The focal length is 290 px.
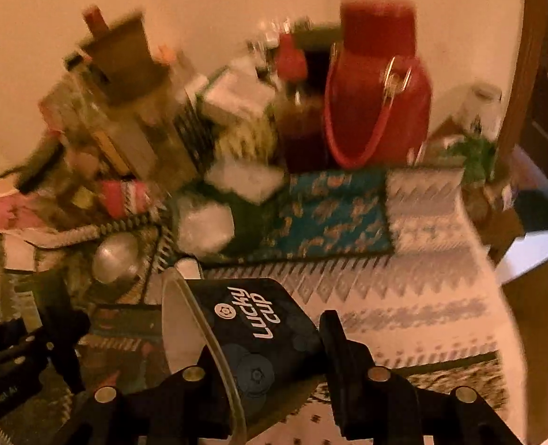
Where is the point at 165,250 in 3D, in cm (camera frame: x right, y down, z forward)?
(-12.8, 3.1, 32.5)

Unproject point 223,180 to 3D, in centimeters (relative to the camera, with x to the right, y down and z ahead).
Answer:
(-5.3, -4.4, 29.8)

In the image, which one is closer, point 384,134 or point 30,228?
point 384,134

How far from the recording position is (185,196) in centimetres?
28.5

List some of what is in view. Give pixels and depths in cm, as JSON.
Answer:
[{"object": "red bag", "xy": [376, 91], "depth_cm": 20.9}, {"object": "dark paper cup", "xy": [252, 332], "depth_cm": 8.2}]

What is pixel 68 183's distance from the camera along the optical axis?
327mm

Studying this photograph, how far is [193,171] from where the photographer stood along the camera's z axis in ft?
1.176

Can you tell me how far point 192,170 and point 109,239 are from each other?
0.139 m

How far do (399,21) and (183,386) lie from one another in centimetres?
25.6

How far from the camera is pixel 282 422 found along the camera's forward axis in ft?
0.610

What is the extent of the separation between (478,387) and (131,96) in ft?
1.420

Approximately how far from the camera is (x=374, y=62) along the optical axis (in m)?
0.201

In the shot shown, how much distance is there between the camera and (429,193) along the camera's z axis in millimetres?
264

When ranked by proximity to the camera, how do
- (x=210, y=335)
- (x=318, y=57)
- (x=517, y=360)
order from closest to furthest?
(x=210, y=335) → (x=517, y=360) → (x=318, y=57)

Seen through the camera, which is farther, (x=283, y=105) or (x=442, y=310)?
(x=283, y=105)

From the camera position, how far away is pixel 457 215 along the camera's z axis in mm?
264

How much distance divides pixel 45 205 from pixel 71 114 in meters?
0.364

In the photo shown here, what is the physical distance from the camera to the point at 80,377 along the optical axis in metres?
0.161
